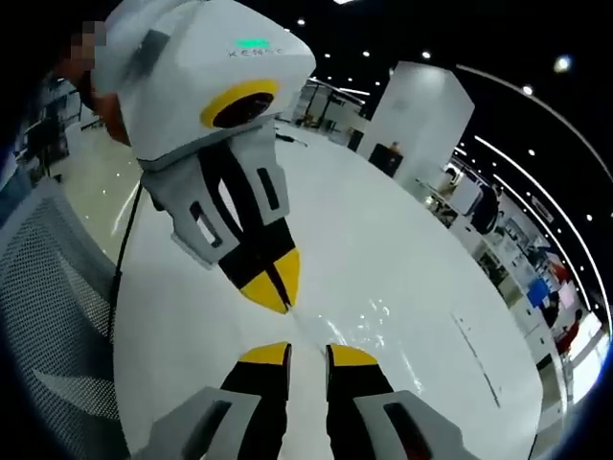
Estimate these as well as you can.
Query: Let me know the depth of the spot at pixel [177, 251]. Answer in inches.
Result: 9.2 inches.
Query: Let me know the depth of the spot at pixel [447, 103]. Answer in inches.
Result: 66.3 inches.
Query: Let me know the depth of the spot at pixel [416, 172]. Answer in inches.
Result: 88.5 inches.
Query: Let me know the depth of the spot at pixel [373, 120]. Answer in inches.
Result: 98.2 inches.
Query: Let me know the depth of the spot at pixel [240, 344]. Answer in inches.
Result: 7.3 inches.
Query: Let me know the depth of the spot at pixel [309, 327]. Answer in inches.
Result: 9.2 inches.
